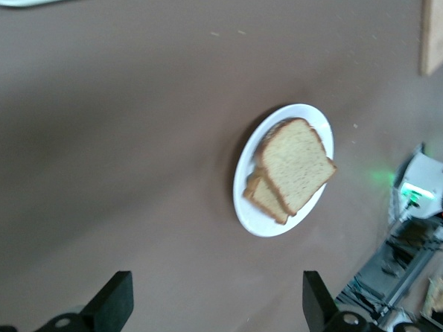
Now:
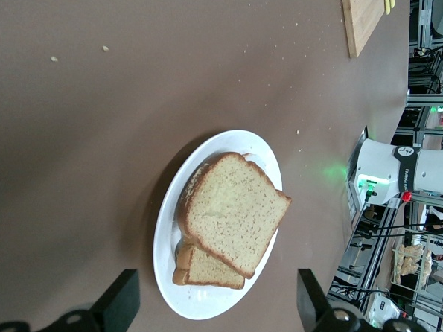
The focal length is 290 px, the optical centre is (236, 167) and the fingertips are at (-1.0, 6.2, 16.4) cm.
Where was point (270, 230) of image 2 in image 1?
[315, 186]
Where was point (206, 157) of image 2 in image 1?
[283, 118]
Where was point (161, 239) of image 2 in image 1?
[242, 164]
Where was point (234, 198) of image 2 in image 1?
[296, 151]
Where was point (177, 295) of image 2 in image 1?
[241, 207]
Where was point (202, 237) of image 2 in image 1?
[268, 170]
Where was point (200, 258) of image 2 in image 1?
[262, 187]
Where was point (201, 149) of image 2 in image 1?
[282, 110]
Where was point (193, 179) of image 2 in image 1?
[272, 129]
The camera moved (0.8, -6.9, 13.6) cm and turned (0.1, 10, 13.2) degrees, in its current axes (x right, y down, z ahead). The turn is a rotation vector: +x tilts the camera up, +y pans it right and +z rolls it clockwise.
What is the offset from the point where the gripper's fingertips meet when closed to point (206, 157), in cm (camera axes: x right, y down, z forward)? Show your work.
Match in image 1: (283, 118)
Lens distortion: small
With the camera's turn undone = (283, 118) rotated by (-0.1, -10, -13.2) degrees = (220, 115)
Parallax in y = 115 − 157 = -42 px
Pixels from centre = 115 − 167 = -52 px
Depth = (focal length × move down − pixels from centre × move ahead) / parallax = (290 × (-6.9) − (-52) × 13.6) / (-42) = (-2001 − (-707.2)) / (-42) = -1293.8 / (-42) = 30.8 cm
Right of the camera = (x − centre x) × depth / focal length = (206 − 236) × 30.8 / 290 = -3.2 cm
Down from the camera = (y − centre y) × depth / focal length = (157 − 167) × 30.8 / 290 = -1.1 cm
From the fingertips = (right, down, depth) − fingertips = (-3.2, -1.1, 30.8) − (-1.0, 6.2, 16.4) = (-2.2, -7.3, 14.4) cm
Would closing now pinch that exact spot? no
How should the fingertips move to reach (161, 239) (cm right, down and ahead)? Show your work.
Match in image 1: (242, 164)
Lens distortion: small
With the camera's turn undone = (242, 164) rotated by (-0.1, -10, -13.2) degrees = (191, 169)
Parallax in y = 169 − 239 = -70 px
Pixels from centre = 169 − 167 = 2 px
Depth = (focal length × move down − pixels from centre × move ahead) / parallax = (290 × (-6.9) − 2 × 13.6) / (-70) = (-2001 − 27.2) / (-70) = -2028.2 / (-70) = 29.0 cm
Right of the camera = (x − centre x) × depth / focal length = (161 − 236) × 29.0 / 290 = -7.5 cm
Down from the camera = (y − centre y) × depth / focal length = (239 − 167) × 29.0 / 290 = 7.2 cm
From the fingertips = (right, down, depth) − fingertips = (-7.5, 7.2, 29.0) − (-1.0, 6.2, 16.4) = (-6.5, 1.0, 12.6) cm
Would closing now pinch that exact spot? no
